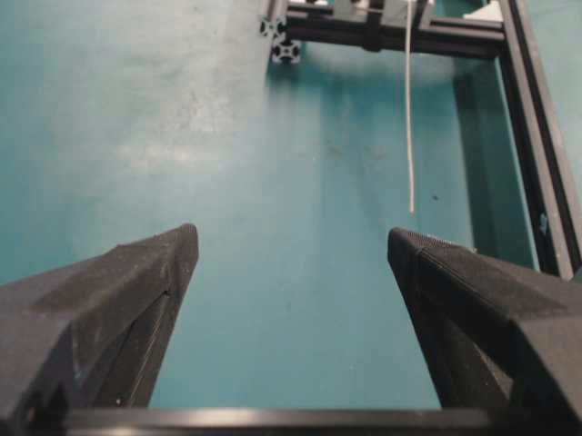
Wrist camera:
1. The spot at pixel (312, 368) and the spot at pixel (166, 262): which of them is farther from the lens?
The spot at pixel (312, 368).
2. The spot at pixel (97, 238) and the spot at pixel (447, 52): which of them is farther from the lens?
The spot at pixel (447, 52).
3. The spot at pixel (135, 332) and the spot at pixel (318, 331): which of them is farther from the lens?
The spot at pixel (318, 331).
4. Estimate how far the spot at pixel (166, 262) lies from the spot at pixel (318, 331) in the physical scene. Answer in metres.
0.164 m.
5. Give me the range from the camera to the spot at pixel (190, 389). Answer in metres.
0.270 m.
